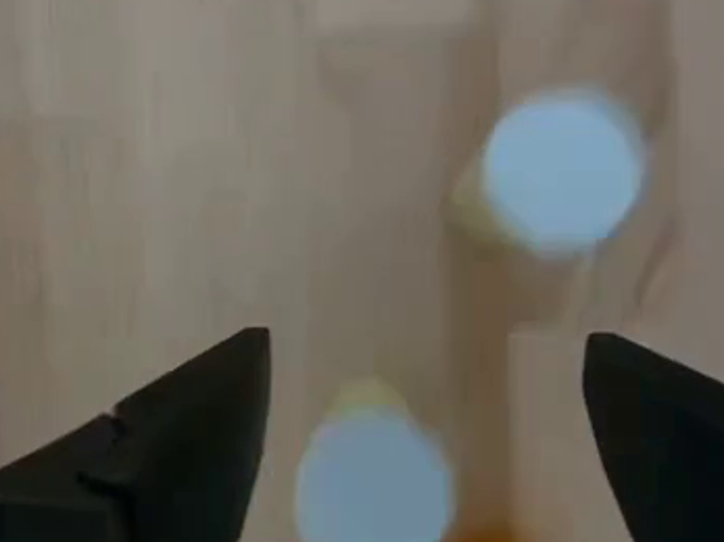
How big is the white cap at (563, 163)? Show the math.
Actual span: about 2.8 cm
Edge pixels: (563, 90), (563, 253)
Apparent span = 253 - 90 = 163 px
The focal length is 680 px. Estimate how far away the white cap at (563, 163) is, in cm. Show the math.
Depth = focal length * actual span / apparent span = 680 * 2.8 / 163 = 11.7 cm
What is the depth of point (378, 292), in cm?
17.7
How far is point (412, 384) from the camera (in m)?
0.18
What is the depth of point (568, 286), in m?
0.18
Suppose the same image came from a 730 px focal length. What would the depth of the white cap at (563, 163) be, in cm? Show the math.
Depth = focal length * actual span / apparent span = 730 * 2.8 / 163 = 12.5 cm
